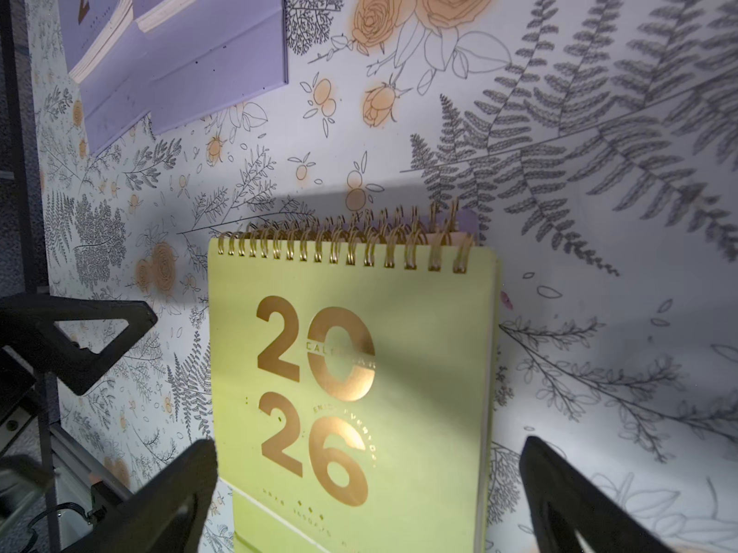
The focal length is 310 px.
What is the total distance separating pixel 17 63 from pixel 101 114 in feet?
1.145

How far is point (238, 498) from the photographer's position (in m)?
0.179

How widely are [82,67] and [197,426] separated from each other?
358 mm

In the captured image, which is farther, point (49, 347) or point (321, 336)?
point (49, 347)

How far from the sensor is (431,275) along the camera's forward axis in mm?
104

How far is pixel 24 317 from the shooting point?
0.168 meters

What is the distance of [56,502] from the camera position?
513 mm

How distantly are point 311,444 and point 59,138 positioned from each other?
20.10 inches

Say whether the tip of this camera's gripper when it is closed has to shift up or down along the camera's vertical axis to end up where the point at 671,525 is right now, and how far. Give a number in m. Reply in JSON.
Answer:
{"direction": "down", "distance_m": 0.029}

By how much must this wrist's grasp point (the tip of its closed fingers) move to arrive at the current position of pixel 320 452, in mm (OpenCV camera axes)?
(-20, 22, 43)

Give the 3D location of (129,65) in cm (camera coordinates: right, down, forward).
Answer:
(-21.4, -17.6, 27.3)

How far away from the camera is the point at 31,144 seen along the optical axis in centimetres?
48.3

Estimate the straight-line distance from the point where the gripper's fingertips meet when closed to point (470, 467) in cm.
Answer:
3.6

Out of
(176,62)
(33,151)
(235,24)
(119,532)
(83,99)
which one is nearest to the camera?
(119,532)

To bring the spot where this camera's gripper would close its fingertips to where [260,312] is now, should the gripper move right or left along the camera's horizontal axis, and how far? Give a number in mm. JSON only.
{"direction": "left", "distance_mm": 52}

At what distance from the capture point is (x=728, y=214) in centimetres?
9.7

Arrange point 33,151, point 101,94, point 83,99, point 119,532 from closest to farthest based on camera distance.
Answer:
point 119,532
point 101,94
point 83,99
point 33,151

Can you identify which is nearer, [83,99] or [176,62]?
[176,62]

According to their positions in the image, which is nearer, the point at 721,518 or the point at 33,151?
the point at 721,518

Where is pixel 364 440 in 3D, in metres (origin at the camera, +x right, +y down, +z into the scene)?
(-0.002, 0.062, 0.124)

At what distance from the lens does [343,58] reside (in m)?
0.165

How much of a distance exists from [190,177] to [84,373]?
0.478ft

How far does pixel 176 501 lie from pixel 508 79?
0.171m

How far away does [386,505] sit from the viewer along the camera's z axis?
122 millimetres

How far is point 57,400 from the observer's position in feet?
1.676

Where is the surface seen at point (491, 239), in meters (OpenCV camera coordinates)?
(0.052, -0.015, 0.133)
